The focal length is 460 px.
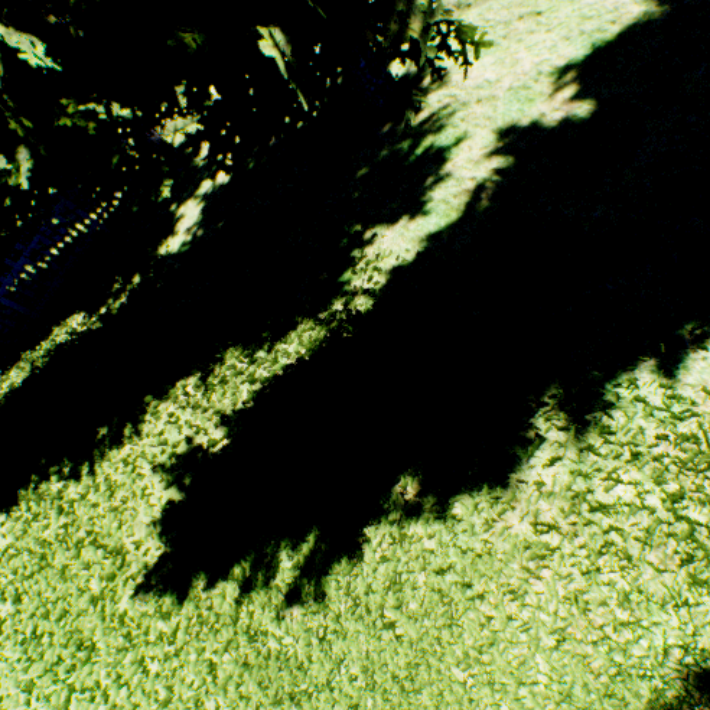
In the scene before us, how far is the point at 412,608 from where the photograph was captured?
3.40 meters

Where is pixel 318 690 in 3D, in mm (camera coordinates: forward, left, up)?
(3355, 278, -2503)

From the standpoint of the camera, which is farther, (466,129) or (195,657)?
(466,129)

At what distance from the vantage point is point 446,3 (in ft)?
22.7

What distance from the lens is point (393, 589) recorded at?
3.48 meters

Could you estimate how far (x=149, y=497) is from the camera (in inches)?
220

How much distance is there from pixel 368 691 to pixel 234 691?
4.15ft

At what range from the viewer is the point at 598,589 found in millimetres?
2815

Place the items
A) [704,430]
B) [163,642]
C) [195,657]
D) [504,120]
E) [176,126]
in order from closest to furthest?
[704,430] → [195,657] → [163,642] → [504,120] → [176,126]

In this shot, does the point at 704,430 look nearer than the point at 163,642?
Yes

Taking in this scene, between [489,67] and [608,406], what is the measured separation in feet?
16.0

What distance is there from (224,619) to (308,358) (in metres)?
2.81

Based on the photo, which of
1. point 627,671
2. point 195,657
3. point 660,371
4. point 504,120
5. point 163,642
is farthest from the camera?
point 504,120

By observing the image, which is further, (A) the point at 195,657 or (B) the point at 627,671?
(A) the point at 195,657

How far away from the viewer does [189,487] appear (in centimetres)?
528

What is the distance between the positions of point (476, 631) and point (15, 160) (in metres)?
9.83

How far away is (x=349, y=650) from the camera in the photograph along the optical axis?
3.40m

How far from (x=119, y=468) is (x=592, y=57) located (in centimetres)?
758

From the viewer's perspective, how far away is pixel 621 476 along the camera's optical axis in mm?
3142

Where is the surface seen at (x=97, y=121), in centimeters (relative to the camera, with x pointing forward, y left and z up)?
(767, 425, 382)

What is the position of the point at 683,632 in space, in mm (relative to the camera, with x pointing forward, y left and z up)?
(2579, -1848, -1570)

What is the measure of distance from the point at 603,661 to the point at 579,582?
442 mm

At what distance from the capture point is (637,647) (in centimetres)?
267
